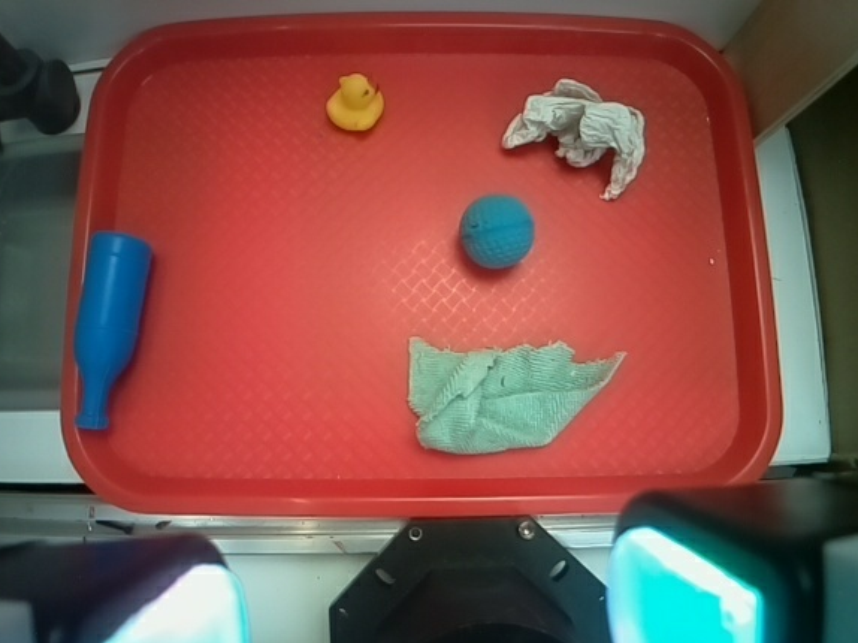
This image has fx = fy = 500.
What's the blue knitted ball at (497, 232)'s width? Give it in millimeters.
41 millimeters

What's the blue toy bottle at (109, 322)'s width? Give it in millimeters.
32 millimeters

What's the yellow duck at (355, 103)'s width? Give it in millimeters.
33 millimeters

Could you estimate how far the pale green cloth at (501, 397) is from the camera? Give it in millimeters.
278 millimeters

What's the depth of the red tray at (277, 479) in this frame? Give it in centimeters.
28.6 centimeters

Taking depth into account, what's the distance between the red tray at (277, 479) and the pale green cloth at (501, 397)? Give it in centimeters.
13.8 centimeters

